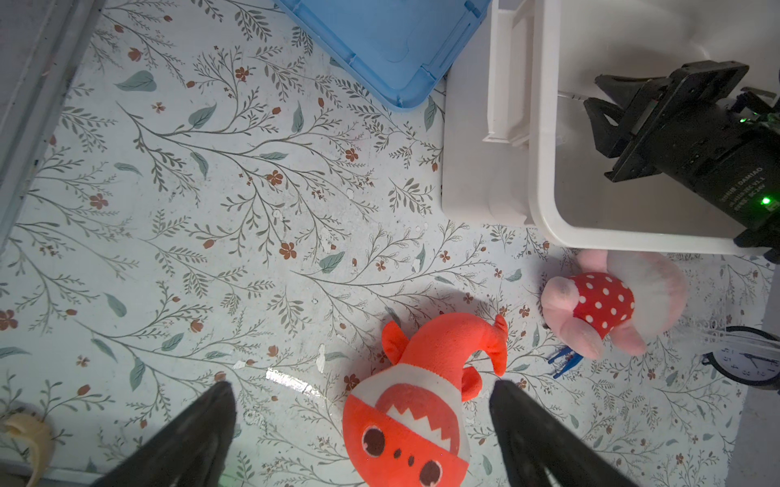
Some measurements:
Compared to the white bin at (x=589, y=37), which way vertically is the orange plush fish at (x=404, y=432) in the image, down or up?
down
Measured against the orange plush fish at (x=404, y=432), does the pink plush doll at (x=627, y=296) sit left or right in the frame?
right
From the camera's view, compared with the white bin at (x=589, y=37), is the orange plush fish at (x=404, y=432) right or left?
left
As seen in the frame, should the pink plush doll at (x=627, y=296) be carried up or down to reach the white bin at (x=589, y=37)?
up
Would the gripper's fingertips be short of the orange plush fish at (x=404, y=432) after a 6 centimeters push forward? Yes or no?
yes
